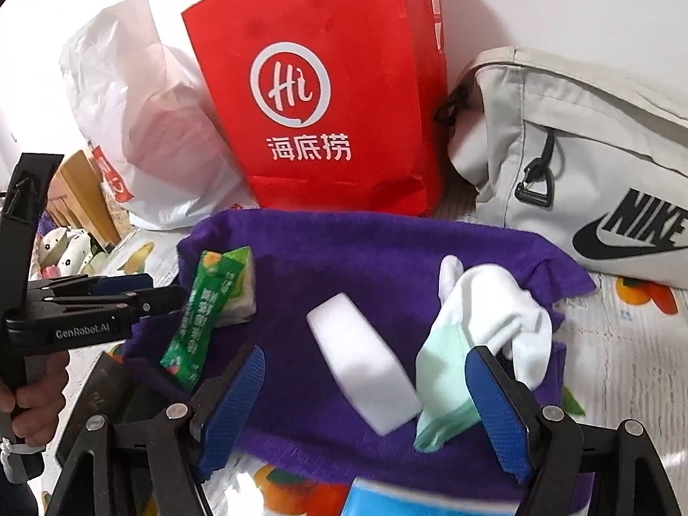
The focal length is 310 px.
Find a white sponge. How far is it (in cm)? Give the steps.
Location: (359, 367)
Edges: (335, 381), (389, 347)
Span in the image = √((389 - 335)² + (381 - 347)²) = 64 px
Actual span ≈ 3.4 cm
Distance = focal length × actual span / span in the image = 310 × 3.4 / 64 = 16.5 cm
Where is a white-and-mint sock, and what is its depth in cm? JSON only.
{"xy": [484, 327], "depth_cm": 16.6}
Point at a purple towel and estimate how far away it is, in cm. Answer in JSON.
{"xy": [374, 250], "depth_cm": 28.8}
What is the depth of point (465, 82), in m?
0.24
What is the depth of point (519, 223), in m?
0.24
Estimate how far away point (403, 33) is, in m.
0.18
